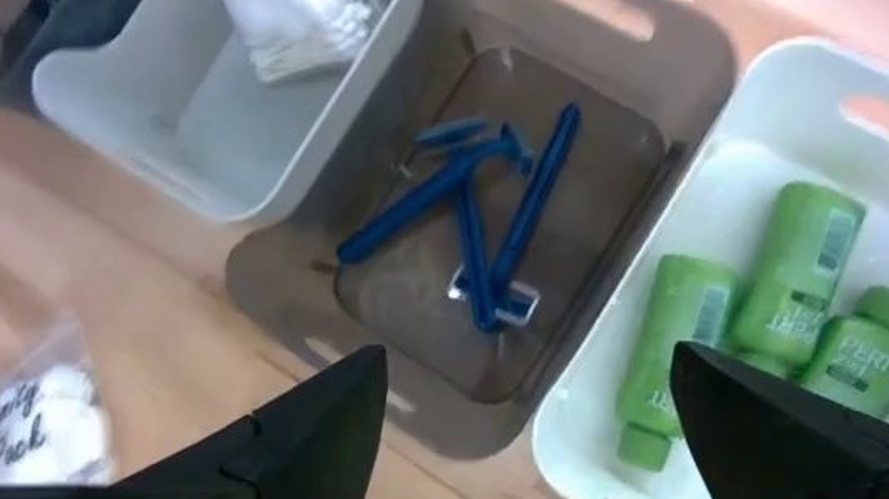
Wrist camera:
Please give distance of the small green plastic bottle at (809, 242) from the white bin at (157, 95). Answer in a sentence. I get 0.345 meters.
Say the depth of the white bin at (157, 95). Tell me briefly. 0.301 meters.
Please, the length of the small green plastic bottle at (809, 242)? Answer in a sentence. I make the small green plastic bottle at (809, 242) about 0.080 meters.
